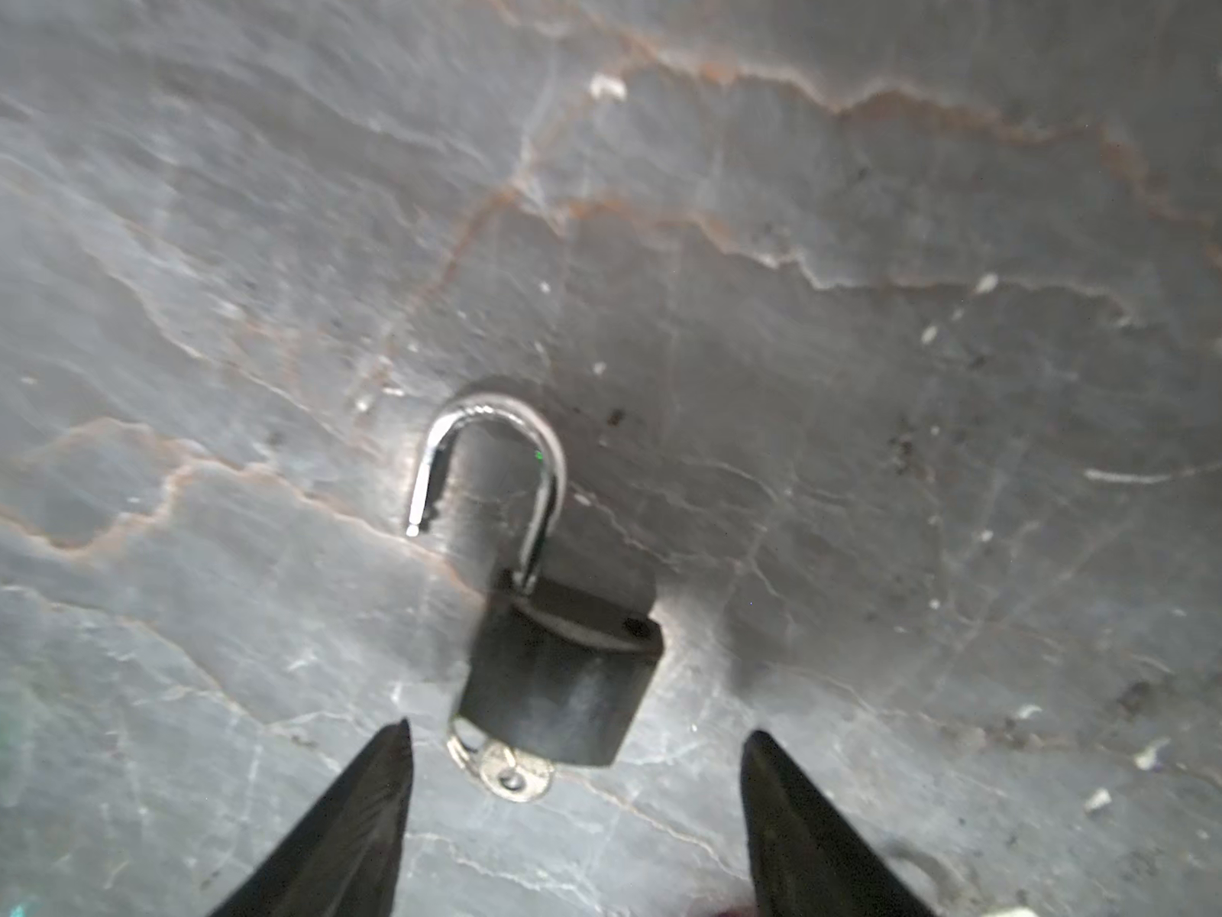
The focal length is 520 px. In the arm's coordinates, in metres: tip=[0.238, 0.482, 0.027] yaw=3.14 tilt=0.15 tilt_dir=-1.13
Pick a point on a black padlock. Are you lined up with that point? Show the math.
Black padlock: pixel (560, 675)
Going straight down, the gripper lands at: (570, 752)
Error right in the image ≈ -0.002 m
Error up in the image ≈ 0.016 m
Image right, in the arm's axes = (cos(yaw), sin(yaw)) = (cos(3.14), sin(3.14)) = (-1.000, 0.002)
Image up, in the arm's axes = (-sin(yaw), cos(yaw)) = (-0.002, -1.000)
Move = error right × image right + error up × image up = -0.002 × (-1.000, 0.002) + 0.016 × (-0.002, -1.000) = (0.002, -0.016) m
New position = tip + move = (0.238, 0.482) + (0.002, -0.016) = (0.240, 0.466) m
Distance to move = √(0.002² + (-0.016)²) = 0.016 m
Lined up (within 0.02 m)? 0.016 < 0.02, so yes
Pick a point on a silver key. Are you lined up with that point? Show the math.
Silver key: pixel (508, 774)
Going straight down, the gripper lands at: (570, 752)
Error right in the image ≈ -0.015 m
Error up in the image ≈ -0.022 m
Image right, in the arm's axes = (cos(yaw), sin(yaw)) = (cos(3.14), sin(3.14)) = (-1.000, 0.002)
Image up, in the arm's axes = (-sin(yaw), cos(yaw)) = (-0.002, -1.000)
Move = error right × image right + error up × image up = -0.015 × (-1.000, 0.002) + (-0.022) × (-0.002, -1.000) = (0.015, 0.022) m
New position = tip + move = (0.238, 0.482) + (0.015, 0.022) = (0.253, 0.504) m
Distance to move = √(0.015² + 0.022²) = 0.027 m
Lined up (within 0.02 m)? 0.027 ≥ 0.02, so no
